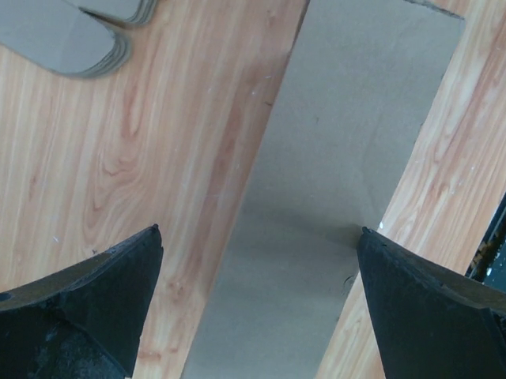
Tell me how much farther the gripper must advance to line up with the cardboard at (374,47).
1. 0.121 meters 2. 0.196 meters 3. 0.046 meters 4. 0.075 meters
3.
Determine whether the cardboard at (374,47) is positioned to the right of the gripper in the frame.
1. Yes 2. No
1.
